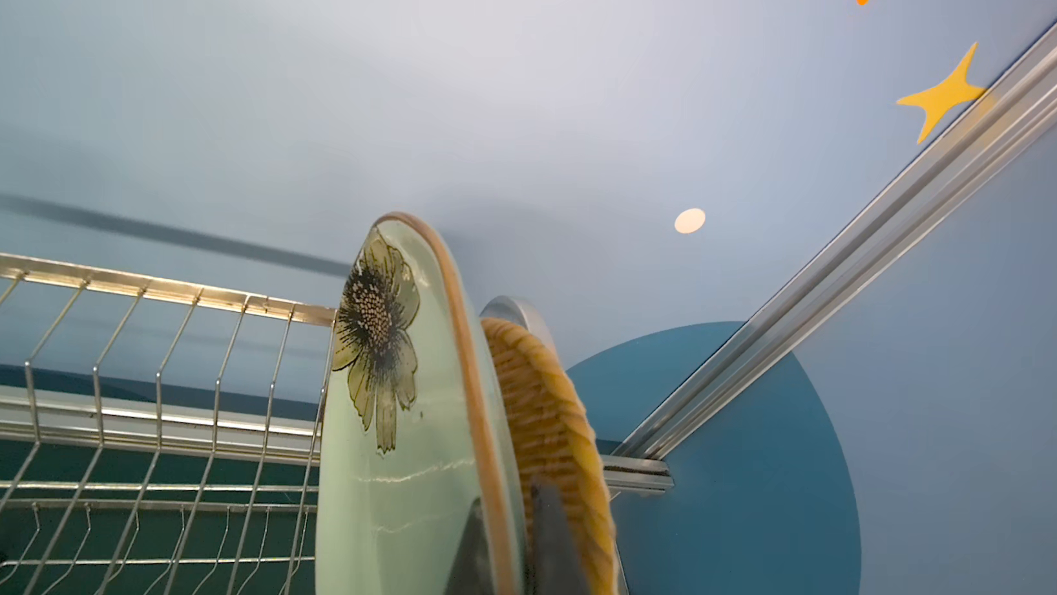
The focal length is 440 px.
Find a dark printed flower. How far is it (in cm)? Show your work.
Location: (380, 304)
Edges: (372, 422), (380, 234)
Size in pixels = sqrt((380 - 372)^2 + (422 - 234)^2) = 188 px
Real size: about 7.8 cm
Distance from the camera = focal length * real size / size in pixels = 440 * 7.8 / 188 = 18.3 cm
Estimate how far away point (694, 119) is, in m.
0.32
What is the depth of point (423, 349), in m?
0.15
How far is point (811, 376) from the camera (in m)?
0.43
